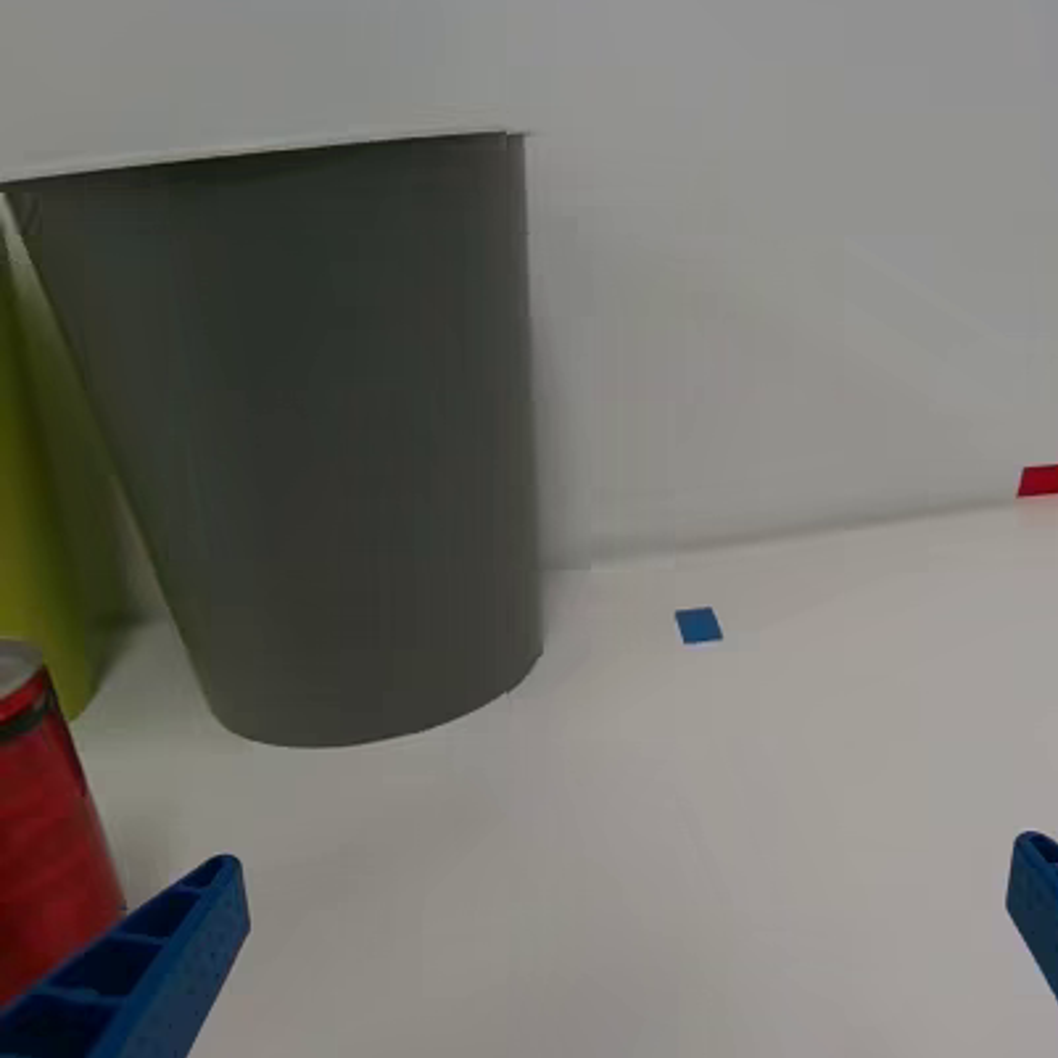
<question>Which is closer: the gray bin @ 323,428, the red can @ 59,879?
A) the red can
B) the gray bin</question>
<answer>A)</answer>
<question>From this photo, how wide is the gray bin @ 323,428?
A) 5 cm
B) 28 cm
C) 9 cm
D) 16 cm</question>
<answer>D)</answer>
